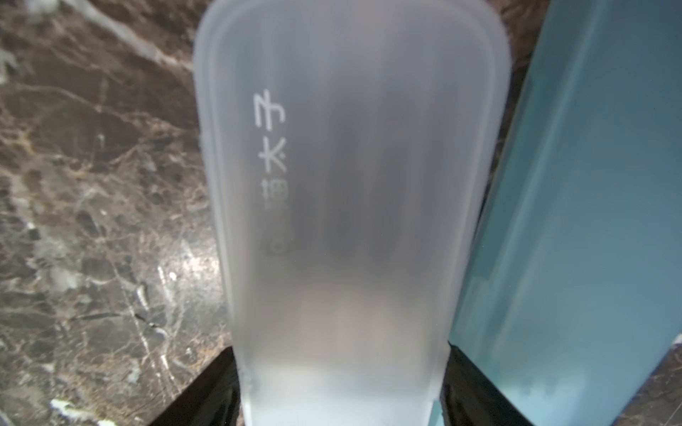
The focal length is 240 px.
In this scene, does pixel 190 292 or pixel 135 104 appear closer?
pixel 135 104

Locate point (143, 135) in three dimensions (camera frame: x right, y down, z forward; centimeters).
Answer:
(-6.3, -2.5, 7.7)

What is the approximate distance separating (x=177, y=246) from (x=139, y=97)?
4.8cm

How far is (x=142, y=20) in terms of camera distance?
0.219 ft

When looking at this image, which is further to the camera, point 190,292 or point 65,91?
point 190,292

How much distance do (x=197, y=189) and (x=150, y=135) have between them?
0.021 m

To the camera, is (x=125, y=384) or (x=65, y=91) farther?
(x=125, y=384)

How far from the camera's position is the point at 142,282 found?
0.313ft

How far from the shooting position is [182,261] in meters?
0.092

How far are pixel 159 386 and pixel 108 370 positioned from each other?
23mm

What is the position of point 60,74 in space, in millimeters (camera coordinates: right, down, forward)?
(-82, -40, 71)

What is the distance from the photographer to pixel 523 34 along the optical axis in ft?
0.224

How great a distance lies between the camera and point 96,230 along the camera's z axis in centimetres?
8.8

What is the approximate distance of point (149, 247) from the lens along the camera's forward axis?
0.090m

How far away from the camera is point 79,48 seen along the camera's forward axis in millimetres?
69

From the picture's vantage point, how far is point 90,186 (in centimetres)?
8.2

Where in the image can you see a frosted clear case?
(351, 185)

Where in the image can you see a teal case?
[590, 185]
